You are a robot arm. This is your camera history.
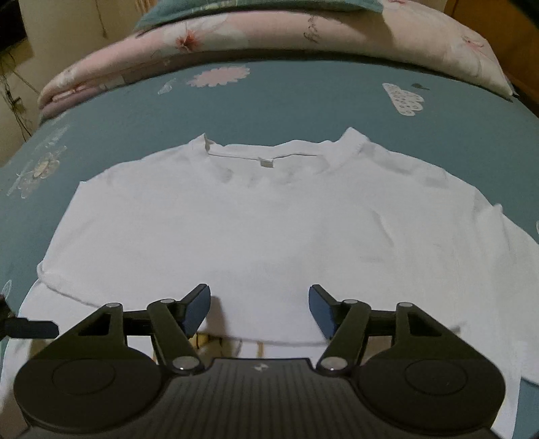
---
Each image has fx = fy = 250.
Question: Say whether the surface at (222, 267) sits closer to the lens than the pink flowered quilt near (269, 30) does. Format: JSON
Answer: {"result": true}

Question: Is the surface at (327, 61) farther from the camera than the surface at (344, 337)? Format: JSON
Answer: {"result": true}

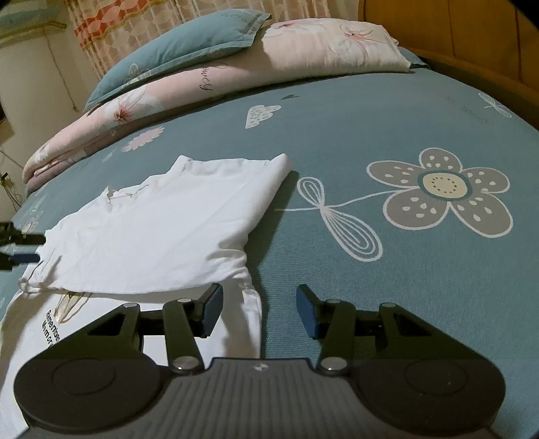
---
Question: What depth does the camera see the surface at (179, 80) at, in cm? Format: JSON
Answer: {"result_cm": 61.1}

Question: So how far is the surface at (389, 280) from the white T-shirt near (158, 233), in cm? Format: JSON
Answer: {"result_cm": 21.4}

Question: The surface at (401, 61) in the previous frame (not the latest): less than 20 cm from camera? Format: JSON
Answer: {"result": false}

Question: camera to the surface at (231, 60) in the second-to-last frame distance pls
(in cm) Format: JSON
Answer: {"result_cm": 55.2}

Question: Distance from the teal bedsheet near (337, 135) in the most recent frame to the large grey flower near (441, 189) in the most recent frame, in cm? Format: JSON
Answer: {"result_cm": 16.5}

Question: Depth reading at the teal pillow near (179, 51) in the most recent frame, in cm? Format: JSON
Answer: {"result_cm": 56.4}

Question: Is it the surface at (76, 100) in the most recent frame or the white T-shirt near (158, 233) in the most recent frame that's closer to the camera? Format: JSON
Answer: {"result": "white T-shirt near (158, 233) in the most recent frame"}

